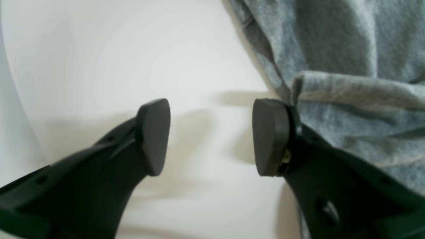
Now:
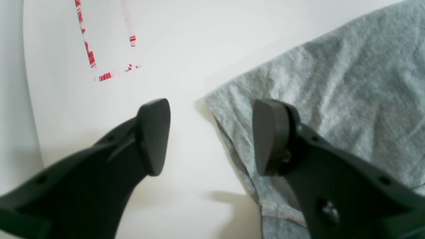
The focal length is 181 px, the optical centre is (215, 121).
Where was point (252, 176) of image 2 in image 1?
[278, 60]
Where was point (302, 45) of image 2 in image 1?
out of view
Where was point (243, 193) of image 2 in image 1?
[264, 89]
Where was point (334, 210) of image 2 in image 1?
on the gripper
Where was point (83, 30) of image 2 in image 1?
out of view
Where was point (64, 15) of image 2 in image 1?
out of view
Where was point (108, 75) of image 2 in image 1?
out of view
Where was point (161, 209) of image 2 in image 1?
hidden
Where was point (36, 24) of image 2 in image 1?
out of view
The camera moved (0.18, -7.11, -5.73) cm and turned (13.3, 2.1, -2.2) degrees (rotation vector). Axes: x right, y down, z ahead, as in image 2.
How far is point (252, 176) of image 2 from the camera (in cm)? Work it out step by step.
Match in image 1: (278, 60)
Lens distortion: small
Corrected for the turn = (278, 60) rotated by (-13.3, -2.1, 2.2) degrees = (269, 107)
Parallax in y = 107 - 176 = -69 px
Pixels from centre = 107 - 121 = -14 px
Depth = (focal length * move down - pixels from centre * move ahead) / parallax = (181 * (-7.11) - (-14) * (-5.73)) / (-69) = (-1286.91 - 80.22) / (-69) = -1367.13 / (-69) = 19.8 cm
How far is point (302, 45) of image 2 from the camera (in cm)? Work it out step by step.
Match in image 1: out of view, so can't triangulate
Depth by eye ~ 18.0 cm
